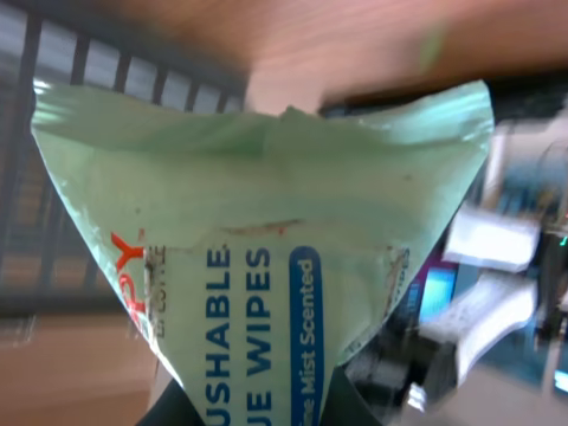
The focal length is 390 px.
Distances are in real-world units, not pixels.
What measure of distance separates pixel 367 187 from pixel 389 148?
0.070ft

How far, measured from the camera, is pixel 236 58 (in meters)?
0.407

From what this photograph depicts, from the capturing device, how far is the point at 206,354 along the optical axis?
6.4 cm

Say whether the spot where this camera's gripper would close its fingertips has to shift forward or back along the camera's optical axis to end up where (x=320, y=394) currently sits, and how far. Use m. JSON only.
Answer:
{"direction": "back", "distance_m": 0.032}

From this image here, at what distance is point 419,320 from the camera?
44.2 cm

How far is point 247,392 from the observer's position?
0.061 m

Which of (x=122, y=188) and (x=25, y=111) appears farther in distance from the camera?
(x=25, y=111)

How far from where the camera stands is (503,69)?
0.325 m

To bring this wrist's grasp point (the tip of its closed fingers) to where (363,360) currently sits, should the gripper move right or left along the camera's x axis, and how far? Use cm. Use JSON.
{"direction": "right", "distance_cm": 8.2}

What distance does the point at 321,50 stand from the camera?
35.6cm

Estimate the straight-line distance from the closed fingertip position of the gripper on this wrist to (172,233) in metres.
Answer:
0.038

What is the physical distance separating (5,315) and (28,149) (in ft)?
0.422

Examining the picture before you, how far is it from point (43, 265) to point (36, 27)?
188mm

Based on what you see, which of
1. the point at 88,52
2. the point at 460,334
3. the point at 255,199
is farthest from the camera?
the point at 460,334

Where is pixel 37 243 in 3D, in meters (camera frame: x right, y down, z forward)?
(-0.197, 0.024, 0.295)

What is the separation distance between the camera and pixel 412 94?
0.409 metres

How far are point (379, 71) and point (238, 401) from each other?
1.212 feet

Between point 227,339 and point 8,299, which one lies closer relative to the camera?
point 227,339

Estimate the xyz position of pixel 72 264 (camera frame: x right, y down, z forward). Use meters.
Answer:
(-0.178, 0.043, 0.313)

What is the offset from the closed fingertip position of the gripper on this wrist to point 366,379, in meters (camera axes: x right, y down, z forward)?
(0.085, 0.129, 0.287)

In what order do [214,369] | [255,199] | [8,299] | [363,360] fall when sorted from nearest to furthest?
[214,369]
[255,199]
[8,299]
[363,360]

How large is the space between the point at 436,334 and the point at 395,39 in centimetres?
30.2

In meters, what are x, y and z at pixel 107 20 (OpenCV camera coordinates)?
(-0.155, -0.169, 0.326)

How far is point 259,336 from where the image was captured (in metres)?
0.064

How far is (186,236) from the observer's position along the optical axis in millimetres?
98

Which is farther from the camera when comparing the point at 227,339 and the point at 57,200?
the point at 57,200

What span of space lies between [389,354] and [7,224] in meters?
0.358
